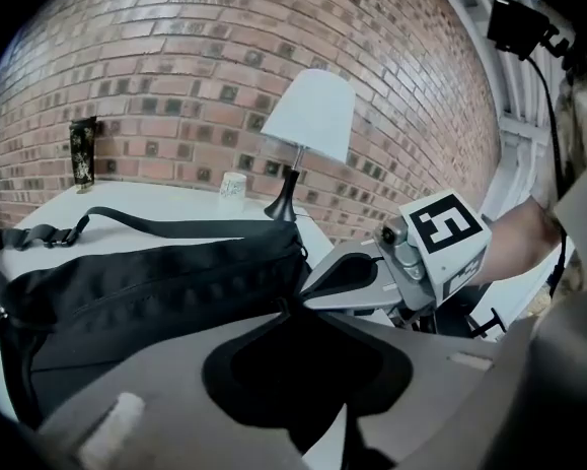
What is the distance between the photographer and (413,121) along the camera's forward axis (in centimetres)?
47.1

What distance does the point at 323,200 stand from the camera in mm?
580

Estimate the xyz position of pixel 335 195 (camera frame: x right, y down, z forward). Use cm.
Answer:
(16.3, -15.7, 58.0)

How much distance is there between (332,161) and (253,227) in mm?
384

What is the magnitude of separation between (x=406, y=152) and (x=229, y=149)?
0.722 meters

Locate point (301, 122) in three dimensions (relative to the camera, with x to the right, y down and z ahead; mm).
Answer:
(14, -222, 263)

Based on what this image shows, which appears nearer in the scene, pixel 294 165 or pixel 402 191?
pixel 294 165

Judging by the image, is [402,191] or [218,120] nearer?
[218,120]

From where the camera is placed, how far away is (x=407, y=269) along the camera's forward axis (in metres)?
0.118

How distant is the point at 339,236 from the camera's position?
2.325 ft

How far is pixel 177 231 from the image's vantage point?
0.748ft

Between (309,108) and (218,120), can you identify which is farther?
(218,120)

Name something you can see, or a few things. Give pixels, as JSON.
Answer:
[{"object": "dark bottle", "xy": [82, 155]}, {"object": "dark fabric", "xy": [146, 277]}]

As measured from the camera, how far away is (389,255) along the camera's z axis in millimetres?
139

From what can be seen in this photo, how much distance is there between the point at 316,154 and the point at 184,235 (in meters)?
0.447

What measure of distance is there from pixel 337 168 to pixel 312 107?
0.287 metres

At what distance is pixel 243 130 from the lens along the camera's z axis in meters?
0.378

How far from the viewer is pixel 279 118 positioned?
271 mm
